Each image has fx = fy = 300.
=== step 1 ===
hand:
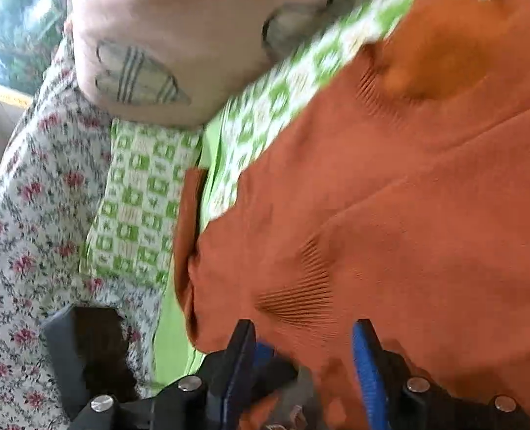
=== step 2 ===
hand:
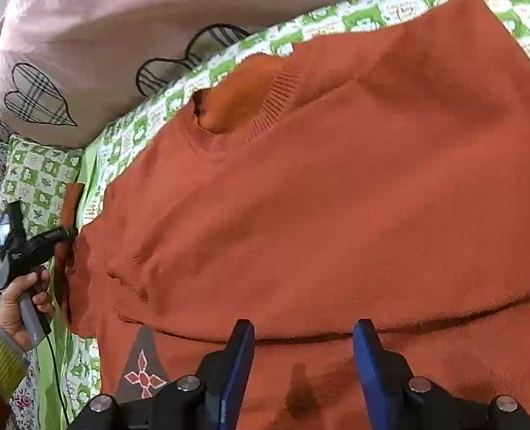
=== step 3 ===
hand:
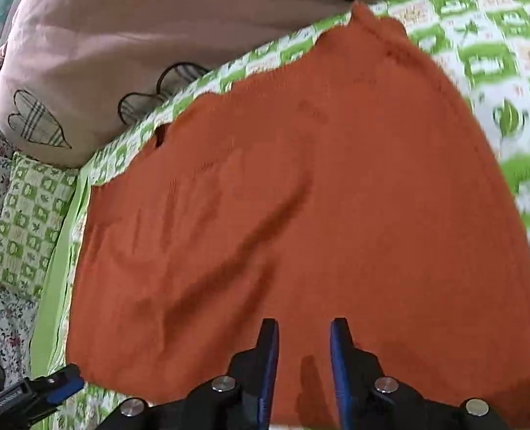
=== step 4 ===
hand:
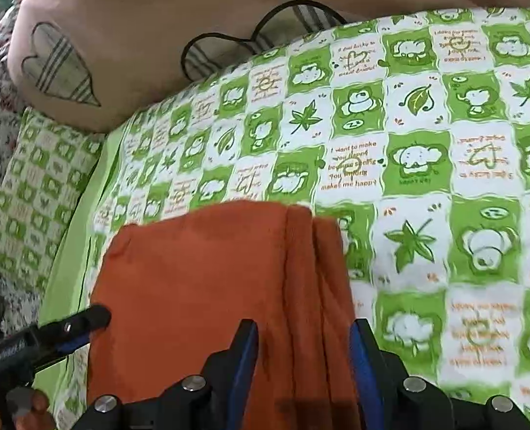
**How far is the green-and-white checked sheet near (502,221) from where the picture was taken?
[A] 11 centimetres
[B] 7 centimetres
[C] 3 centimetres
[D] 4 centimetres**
A

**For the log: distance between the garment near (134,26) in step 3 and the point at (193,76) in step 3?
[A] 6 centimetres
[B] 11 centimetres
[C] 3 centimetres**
B

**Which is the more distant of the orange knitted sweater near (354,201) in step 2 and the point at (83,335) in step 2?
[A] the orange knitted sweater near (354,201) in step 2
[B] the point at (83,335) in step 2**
B

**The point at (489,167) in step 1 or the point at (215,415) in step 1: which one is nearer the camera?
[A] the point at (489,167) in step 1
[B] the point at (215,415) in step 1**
B

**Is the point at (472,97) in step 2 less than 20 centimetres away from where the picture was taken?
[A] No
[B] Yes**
B

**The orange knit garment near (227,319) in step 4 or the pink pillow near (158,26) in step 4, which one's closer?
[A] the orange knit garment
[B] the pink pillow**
A

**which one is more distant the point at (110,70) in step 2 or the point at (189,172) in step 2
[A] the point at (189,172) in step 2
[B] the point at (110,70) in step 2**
B

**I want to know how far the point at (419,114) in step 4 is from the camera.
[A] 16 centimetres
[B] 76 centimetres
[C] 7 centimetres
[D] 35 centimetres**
A

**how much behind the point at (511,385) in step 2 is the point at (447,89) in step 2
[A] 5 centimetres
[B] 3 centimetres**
A

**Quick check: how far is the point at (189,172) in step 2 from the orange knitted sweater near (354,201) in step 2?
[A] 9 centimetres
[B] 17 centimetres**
B

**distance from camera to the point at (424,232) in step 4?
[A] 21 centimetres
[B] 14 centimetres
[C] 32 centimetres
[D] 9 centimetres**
B

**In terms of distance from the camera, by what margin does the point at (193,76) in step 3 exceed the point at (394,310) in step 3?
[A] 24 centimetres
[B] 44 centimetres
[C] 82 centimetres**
A

